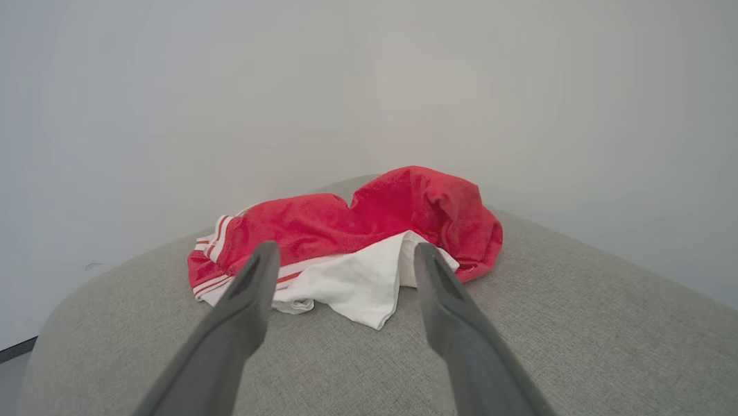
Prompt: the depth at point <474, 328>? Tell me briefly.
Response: Point <474, 328> is at a depth of 7.7 cm.

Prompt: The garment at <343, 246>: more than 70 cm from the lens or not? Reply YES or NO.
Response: NO

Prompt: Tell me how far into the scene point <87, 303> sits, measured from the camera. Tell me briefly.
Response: The camera is separated from point <87, 303> by 32.2 cm.

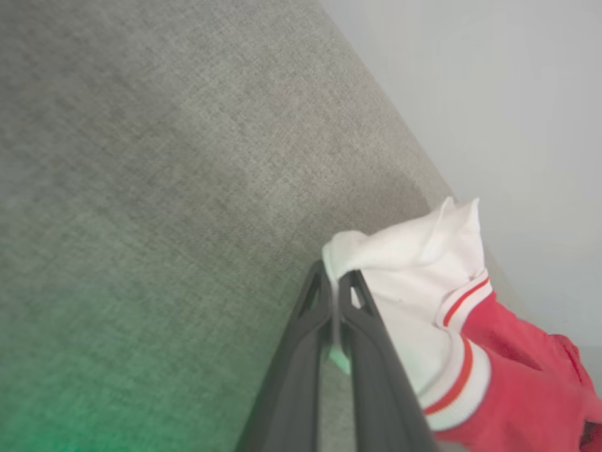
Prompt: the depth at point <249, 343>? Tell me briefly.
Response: Point <249, 343> is at a depth of 11.6 cm.

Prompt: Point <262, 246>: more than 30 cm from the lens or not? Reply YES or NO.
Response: NO

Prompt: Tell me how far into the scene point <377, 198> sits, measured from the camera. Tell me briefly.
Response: The camera is separated from point <377, 198> by 18.2 cm.

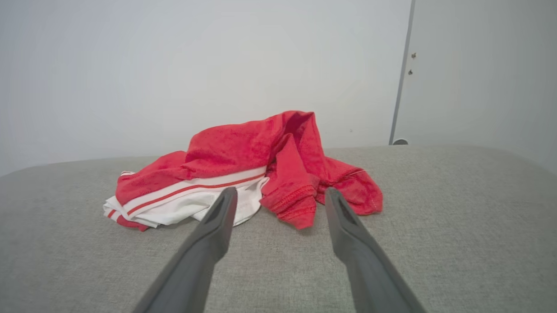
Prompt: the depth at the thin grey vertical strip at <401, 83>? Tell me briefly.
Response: The thin grey vertical strip at <401, 83> is at a depth of 51.7 cm.

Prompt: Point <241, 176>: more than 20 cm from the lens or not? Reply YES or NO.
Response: YES

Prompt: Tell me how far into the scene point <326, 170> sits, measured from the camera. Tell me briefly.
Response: The camera is separated from point <326, 170> by 25.0 cm.

